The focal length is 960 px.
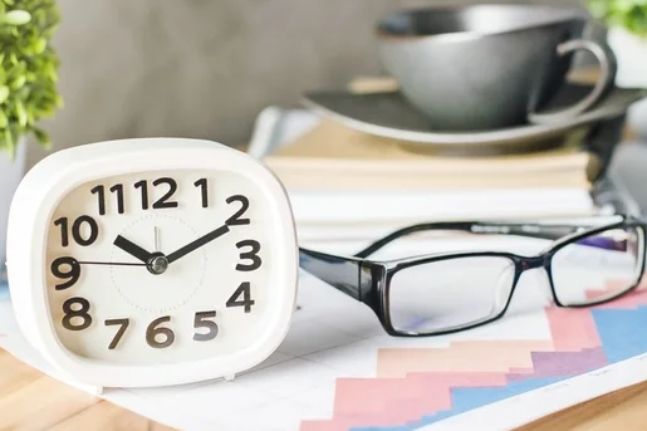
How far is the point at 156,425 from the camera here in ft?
1.51

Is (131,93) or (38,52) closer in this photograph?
(38,52)

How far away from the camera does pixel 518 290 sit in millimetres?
630

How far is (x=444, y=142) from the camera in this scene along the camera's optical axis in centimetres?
75

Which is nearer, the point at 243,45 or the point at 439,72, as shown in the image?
the point at 439,72

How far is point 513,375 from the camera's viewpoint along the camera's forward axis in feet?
1.65

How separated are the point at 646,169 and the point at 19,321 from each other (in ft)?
2.14

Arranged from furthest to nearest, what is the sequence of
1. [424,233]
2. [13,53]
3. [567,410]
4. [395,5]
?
[395,5] > [424,233] > [13,53] > [567,410]

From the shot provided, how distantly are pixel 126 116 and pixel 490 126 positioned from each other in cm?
34

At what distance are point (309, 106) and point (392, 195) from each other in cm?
17

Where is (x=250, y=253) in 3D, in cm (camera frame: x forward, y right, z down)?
(50, -4, 2)

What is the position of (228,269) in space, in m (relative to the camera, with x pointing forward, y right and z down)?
(0.51, -0.05, 0.03)

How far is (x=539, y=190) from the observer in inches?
27.8

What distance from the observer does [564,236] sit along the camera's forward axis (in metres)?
0.64

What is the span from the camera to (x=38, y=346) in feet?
1.56

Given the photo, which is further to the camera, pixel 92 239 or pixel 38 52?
pixel 38 52

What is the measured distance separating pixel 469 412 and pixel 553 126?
34 cm

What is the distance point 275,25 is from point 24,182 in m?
0.60

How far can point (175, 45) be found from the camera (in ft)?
3.04

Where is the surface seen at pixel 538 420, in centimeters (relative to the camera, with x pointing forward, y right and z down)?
(46, 10, 10)

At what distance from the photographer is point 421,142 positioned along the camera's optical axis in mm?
766

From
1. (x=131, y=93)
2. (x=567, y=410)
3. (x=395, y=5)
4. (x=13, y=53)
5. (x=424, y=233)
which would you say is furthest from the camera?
(x=395, y=5)

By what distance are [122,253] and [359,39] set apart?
2.35ft
